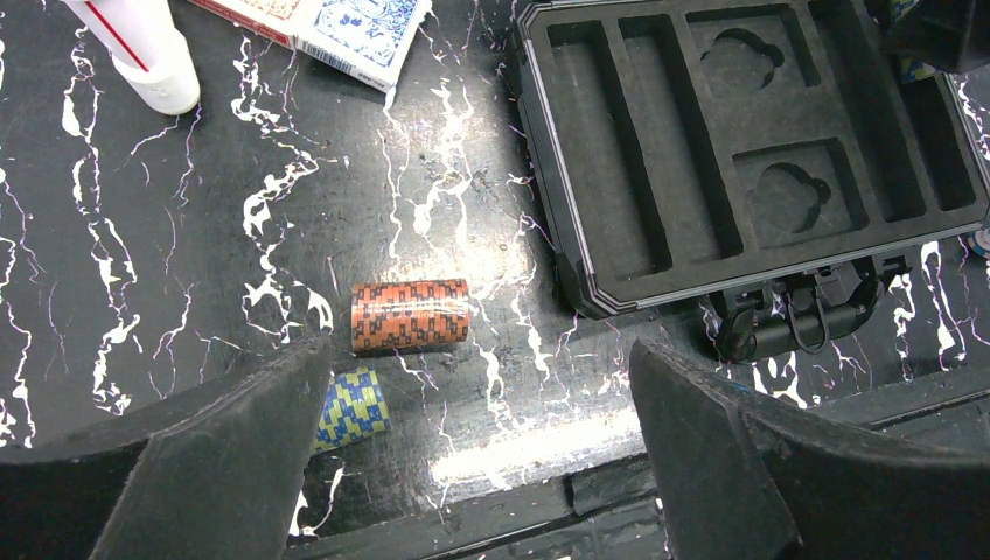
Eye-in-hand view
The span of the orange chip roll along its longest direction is 6.7 centimetres.
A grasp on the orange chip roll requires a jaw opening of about 4.2 centimetres.
